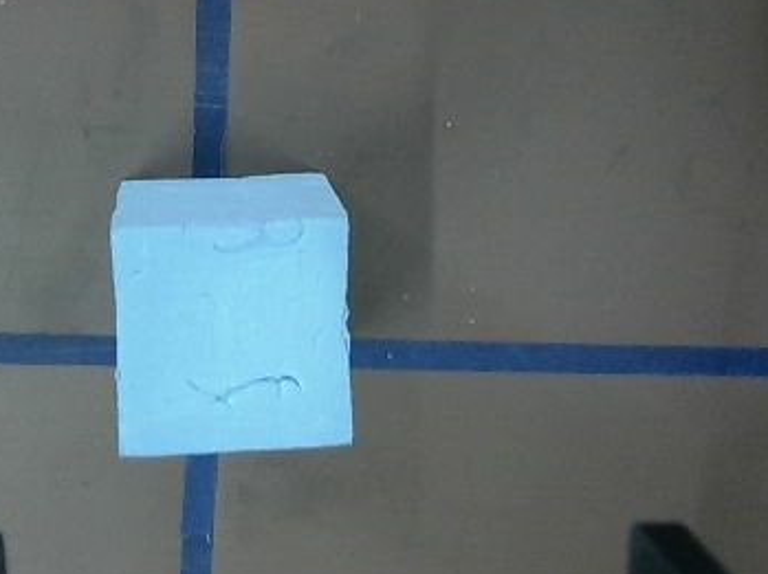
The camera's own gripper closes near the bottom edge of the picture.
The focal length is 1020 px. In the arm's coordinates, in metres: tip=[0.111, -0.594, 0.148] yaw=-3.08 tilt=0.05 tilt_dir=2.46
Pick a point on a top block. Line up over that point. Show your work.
Top block: at (227, 265)
Where the gripper would land: (268, 356)
Gap right in the image ≈ -0.011 m
Gap up in the image ≈ 0.024 m
Image right, in the arm's axes = (cos(yaw), sin(yaw)) = (cos(-3.08), sin(-3.08)) = (-0.998, -0.062)
Image up, in the arm's axes = (-sin(yaw), cos(yaw)) = (0.062, -0.998)
Move = gap right × image right + gap up × image up = -0.011 × (-0.998, -0.062) + 0.024 × (0.062, -0.998) = (0.012, -0.023) m
New position = tip + move = (0.111, -0.594) + (0.012, -0.023) = (0.123, -0.617) m
Distance to move = √(0.012² + (-0.023)²) = 0.026 m
Lined up already (within 0.02 m)? 0.026 ≥ 0.02, so no
